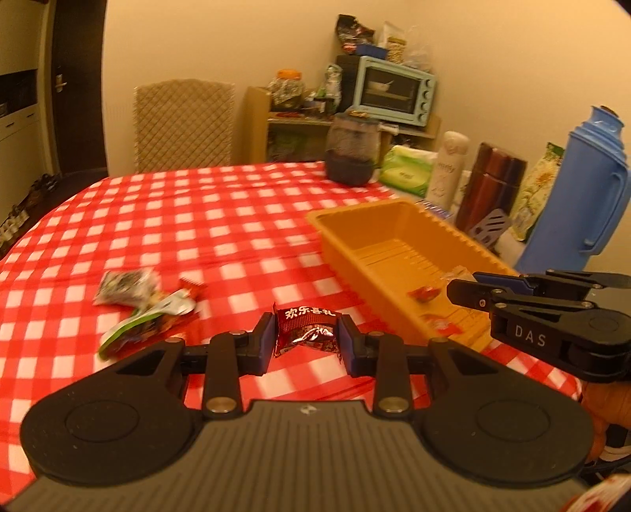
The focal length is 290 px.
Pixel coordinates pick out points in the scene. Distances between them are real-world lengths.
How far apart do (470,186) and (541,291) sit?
0.435 metres

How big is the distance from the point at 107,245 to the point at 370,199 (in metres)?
0.517

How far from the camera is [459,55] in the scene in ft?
3.437

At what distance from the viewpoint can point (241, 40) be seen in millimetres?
1119

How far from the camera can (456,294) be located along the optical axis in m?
0.194

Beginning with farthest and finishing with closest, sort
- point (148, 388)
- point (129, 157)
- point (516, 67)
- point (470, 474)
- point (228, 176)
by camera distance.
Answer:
point (129, 157) → point (516, 67) → point (228, 176) → point (148, 388) → point (470, 474)

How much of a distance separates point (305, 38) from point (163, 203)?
48.51 inches

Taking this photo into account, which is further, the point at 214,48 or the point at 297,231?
the point at 214,48

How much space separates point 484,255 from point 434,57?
136.9cm

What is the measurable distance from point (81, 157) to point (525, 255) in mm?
3424

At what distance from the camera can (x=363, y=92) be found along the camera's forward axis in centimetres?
119.2

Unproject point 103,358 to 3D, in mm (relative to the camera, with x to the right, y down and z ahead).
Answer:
(-189, 103, 212)

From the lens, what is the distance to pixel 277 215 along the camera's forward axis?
1.699ft

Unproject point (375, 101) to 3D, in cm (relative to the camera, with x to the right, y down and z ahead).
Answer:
(31.9, -69.4, 123.7)

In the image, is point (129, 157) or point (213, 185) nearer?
point (213, 185)

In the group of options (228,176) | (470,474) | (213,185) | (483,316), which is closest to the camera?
(470,474)

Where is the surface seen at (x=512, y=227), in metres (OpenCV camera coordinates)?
(0.527, -0.054, 0.624)

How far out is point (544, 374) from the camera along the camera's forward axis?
26.8 centimetres

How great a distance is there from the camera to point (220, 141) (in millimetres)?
1167

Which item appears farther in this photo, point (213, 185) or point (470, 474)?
point (213, 185)

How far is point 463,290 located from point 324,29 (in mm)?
1547

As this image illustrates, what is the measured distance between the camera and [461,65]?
1.057 m

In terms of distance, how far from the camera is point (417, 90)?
124.7 centimetres
